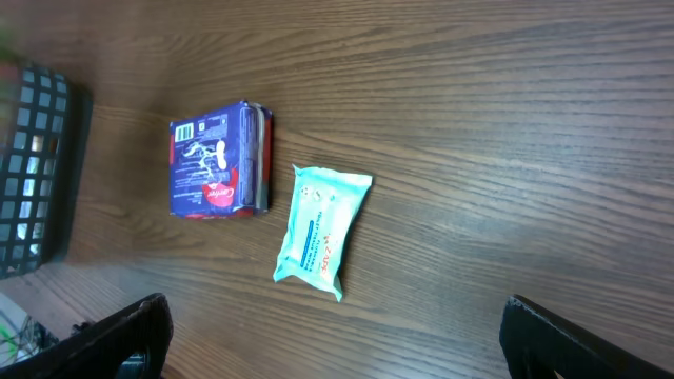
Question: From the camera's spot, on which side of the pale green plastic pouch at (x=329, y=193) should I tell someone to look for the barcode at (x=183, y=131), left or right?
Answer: left

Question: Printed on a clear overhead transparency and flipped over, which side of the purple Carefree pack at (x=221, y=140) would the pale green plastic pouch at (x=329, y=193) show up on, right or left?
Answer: left

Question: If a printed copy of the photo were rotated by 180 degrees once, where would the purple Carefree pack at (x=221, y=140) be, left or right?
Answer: right

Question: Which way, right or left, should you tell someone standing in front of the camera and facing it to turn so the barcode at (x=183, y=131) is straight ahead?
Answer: right

